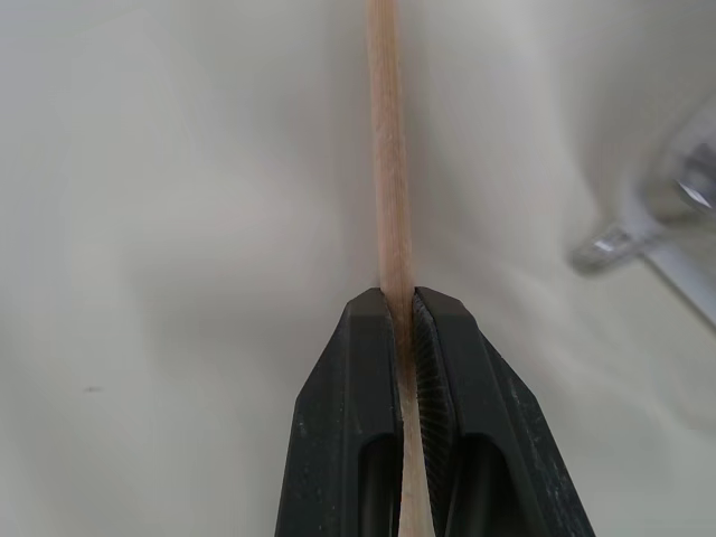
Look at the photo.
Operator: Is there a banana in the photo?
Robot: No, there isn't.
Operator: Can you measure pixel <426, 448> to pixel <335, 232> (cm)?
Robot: Approximately 5.1 cm.
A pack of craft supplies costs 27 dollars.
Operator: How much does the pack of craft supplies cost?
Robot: The pack costs 27 dollars.
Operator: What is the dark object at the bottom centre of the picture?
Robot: It is a two-fingered gripper.
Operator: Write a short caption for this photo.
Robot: A black gripper holds a thin wooden stick above a pale surface.
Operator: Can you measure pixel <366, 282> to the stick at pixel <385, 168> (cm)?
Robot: Approximately 2.7 cm.
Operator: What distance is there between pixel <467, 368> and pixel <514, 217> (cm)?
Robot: Approximately 4.9 cm.
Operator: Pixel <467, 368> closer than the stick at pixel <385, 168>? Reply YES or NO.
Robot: YES.
